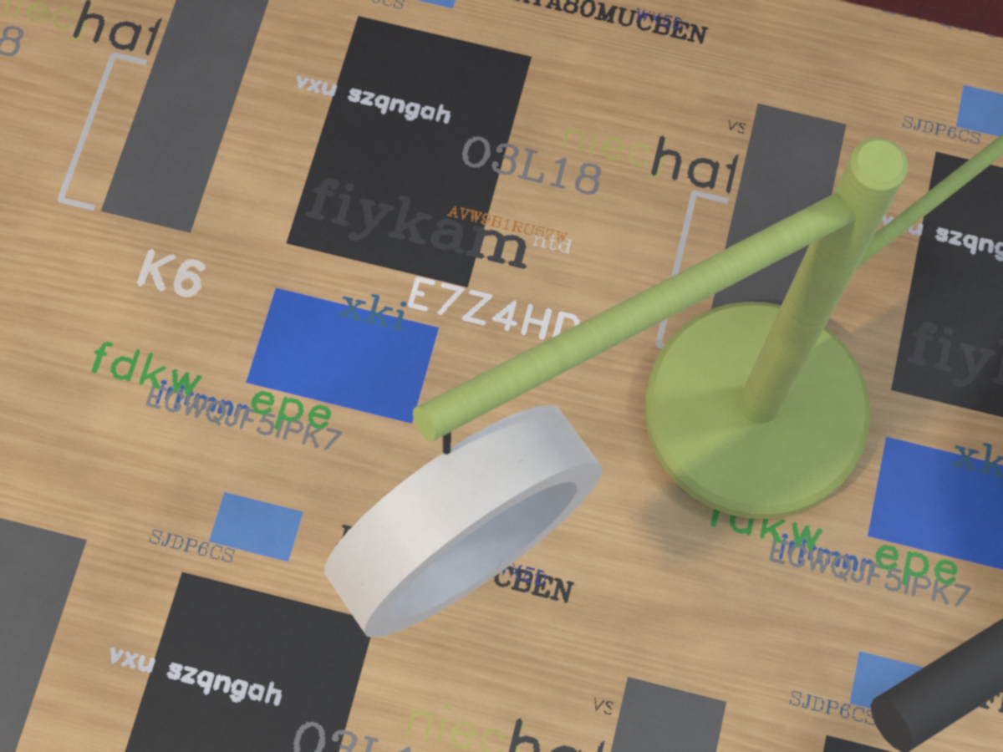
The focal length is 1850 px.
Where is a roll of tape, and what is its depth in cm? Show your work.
Position in the image: (457, 510)
Opposite edges: (344, 603), (579, 435)
Size in pixels = √((579 − 344)² + (603 − 435)²) = 289 px
Real size ≈ 9.4 cm
Depth = focal length × real size / size in pixels = 1850 × 9.4 / 289 = 60.2 cm
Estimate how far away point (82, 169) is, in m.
0.872
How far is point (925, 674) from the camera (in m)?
0.663
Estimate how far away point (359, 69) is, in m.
0.894
